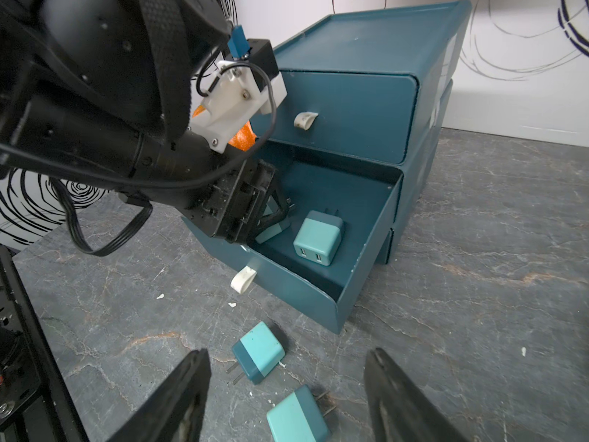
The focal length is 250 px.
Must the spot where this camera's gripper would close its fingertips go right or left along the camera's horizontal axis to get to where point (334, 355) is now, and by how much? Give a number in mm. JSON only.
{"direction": "right", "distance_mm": 46}

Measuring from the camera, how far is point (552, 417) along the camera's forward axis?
0.717 feet

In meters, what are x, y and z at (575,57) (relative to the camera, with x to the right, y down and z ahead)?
(0.443, -0.241, 0.405)

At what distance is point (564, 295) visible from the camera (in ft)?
0.922

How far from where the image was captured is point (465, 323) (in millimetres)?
276

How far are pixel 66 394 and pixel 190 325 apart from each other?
15.6 cm

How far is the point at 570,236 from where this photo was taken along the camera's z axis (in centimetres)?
32.5

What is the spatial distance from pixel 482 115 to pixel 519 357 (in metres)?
0.449

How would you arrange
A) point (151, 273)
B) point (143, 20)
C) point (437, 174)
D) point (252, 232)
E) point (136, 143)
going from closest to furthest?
point (143, 20), point (136, 143), point (252, 232), point (151, 273), point (437, 174)

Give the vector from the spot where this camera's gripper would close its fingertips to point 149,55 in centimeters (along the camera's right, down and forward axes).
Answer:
(-5.9, -11.5, 0.7)

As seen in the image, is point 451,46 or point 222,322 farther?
point 222,322

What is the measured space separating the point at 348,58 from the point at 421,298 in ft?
0.853

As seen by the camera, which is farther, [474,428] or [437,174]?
[437,174]

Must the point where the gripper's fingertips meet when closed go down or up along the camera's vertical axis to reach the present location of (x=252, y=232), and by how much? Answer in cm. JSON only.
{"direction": "up", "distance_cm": 4.1}

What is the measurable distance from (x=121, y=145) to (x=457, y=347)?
33.6cm

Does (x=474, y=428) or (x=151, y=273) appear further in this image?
(x=151, y=273)

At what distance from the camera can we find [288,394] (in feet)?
0.845

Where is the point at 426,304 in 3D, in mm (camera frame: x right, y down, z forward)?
(155, 92, 297)

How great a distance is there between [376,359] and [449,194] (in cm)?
39.3

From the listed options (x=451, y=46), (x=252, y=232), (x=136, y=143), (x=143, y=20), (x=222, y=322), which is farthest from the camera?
(x=222, y=322)

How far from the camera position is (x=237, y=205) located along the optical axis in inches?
7.45

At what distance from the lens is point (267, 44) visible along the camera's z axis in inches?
7.44

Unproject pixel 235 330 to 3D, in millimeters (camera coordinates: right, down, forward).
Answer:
(-75, 129, 311)

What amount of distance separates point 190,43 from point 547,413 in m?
0.365

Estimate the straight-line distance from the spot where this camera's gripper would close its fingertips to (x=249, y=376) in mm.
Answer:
188

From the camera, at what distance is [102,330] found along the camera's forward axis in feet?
1.110

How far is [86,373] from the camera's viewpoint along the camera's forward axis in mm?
302
